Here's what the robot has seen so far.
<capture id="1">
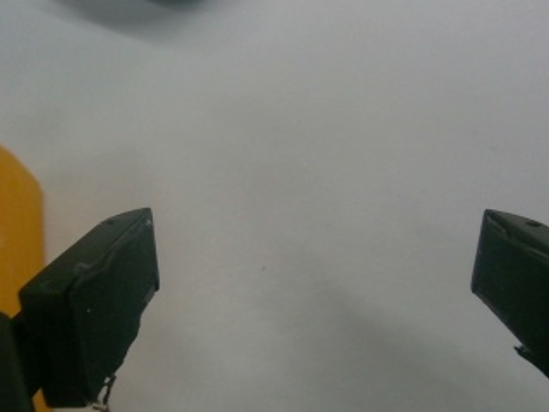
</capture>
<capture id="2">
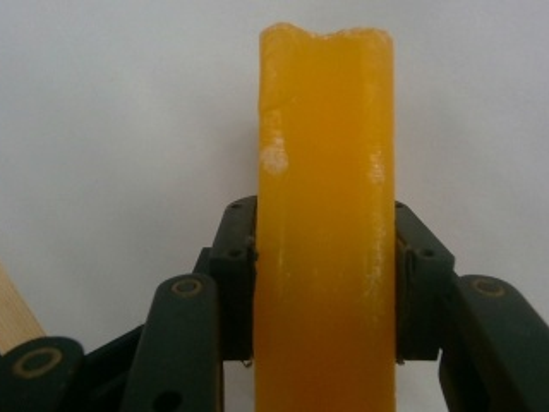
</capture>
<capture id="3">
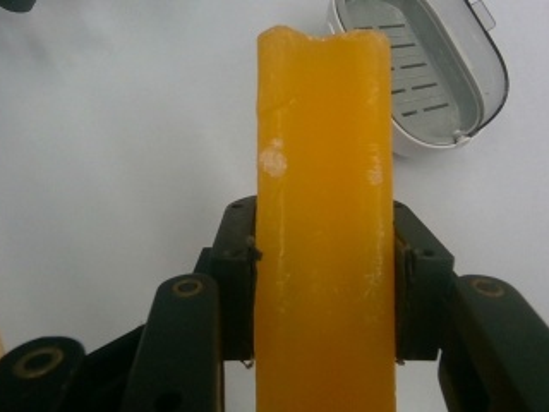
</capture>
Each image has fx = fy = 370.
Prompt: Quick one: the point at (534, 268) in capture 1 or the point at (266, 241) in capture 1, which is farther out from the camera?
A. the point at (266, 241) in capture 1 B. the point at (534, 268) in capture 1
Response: A.

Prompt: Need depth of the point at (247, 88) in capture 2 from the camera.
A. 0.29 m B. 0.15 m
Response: B.

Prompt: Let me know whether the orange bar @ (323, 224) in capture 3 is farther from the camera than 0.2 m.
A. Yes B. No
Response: B.

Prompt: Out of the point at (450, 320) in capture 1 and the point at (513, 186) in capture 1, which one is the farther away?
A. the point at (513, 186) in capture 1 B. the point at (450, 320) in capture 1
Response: A.

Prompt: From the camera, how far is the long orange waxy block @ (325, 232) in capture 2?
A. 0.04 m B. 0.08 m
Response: B.

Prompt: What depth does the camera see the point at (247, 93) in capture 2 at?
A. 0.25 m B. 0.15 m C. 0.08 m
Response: B.

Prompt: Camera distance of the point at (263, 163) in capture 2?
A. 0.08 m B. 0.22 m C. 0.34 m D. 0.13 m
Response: A.

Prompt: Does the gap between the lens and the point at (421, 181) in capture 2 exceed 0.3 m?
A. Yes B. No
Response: B.

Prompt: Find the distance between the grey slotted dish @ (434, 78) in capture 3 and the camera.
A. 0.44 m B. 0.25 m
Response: B.

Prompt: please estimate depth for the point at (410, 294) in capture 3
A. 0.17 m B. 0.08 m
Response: B.

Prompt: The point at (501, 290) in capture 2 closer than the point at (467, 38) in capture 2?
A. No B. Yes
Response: B.

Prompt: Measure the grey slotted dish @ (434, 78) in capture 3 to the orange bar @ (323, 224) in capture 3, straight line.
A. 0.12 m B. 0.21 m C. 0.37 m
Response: B.

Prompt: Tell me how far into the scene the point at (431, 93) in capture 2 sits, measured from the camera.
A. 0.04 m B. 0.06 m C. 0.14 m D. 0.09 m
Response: C.

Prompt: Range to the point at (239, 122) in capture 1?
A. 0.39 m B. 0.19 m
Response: B.

